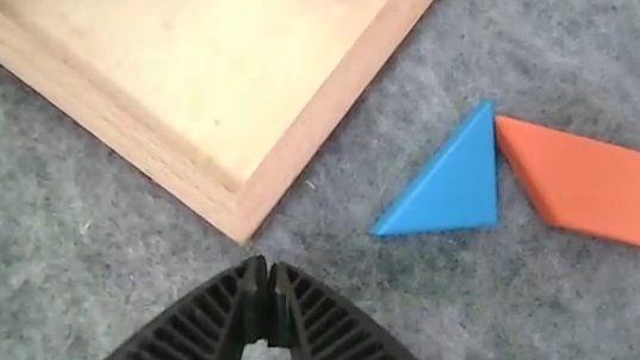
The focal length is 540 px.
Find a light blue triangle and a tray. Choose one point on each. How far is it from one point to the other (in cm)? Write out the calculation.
Light blue triangle: pixel (452, 191), depth ≈ 14.8 cm
Tray: pixel (321, 131), depth ≈ 14.6 cm
Offset across the image ≈ 3.9 cm
Depth offset = 14.8 − 14.6 = 0.2 cm
Distance = √(offset across the image² + depth offset²) = √(3.9² + 0.2²) = 3.9 cm
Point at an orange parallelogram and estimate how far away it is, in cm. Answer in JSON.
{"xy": [588, 184], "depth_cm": 15.0}
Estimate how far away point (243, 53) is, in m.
0.152
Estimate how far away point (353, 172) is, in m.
0.154
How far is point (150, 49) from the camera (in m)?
0.149
